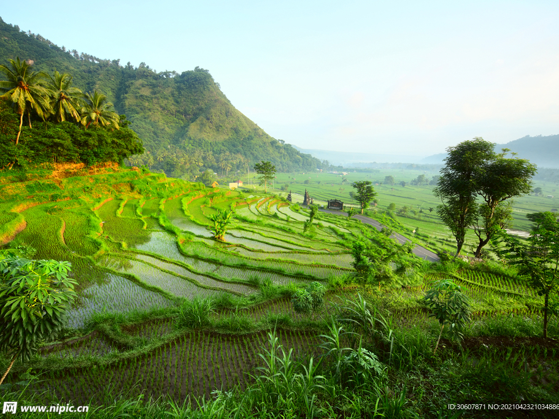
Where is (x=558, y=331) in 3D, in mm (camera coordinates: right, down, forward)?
(6229, 2741, 5042)

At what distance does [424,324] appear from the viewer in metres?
5.94

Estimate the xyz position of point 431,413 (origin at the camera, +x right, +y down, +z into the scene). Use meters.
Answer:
(2.33, 3.14, 3.39)

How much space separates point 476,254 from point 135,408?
62.7 feet

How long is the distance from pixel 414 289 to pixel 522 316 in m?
2.70

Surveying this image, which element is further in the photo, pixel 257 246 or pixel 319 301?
pixel 257 246

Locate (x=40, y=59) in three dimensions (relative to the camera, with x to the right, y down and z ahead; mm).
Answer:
(-89134, -55566, 76356)

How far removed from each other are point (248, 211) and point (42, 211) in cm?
1739

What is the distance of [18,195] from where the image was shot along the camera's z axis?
13586 millimetres

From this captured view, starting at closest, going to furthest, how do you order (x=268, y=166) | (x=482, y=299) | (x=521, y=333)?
(x=521, y=333), (x=482, y=299), (x=268, y=166)

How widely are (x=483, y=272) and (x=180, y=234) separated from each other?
656 inches

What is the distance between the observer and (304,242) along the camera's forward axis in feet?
56.4

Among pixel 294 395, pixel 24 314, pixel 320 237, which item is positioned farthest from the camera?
pixel 320 237

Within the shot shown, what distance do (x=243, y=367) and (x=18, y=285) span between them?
452 cm

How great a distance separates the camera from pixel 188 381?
15.4 ft

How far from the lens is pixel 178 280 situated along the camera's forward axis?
946 centimetres

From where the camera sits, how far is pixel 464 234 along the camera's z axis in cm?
1408

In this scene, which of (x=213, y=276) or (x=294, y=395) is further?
(x=213, y=276)

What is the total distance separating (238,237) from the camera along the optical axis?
52.5 feet

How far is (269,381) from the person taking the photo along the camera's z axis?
387 centimetres

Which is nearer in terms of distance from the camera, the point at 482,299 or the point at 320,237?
the point at 482,299

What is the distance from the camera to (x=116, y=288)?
8.24 m

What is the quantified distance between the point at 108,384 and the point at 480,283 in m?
12.4
